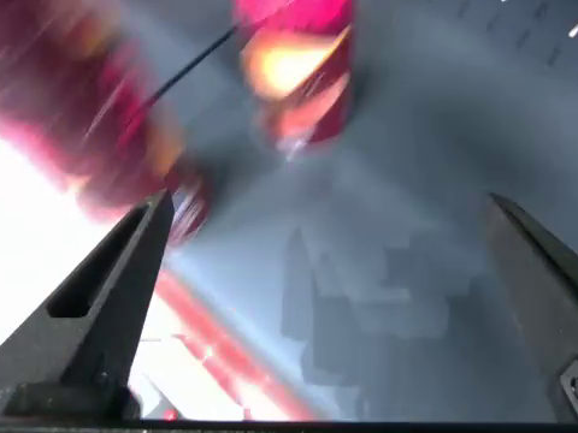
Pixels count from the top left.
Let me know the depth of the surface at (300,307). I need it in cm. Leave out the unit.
23.6
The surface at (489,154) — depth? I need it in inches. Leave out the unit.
10.7
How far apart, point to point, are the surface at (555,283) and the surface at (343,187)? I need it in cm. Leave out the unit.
18.5
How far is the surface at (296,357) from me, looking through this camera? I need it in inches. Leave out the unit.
8.9
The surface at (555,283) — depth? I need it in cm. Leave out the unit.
8.4
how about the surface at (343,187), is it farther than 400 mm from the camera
No
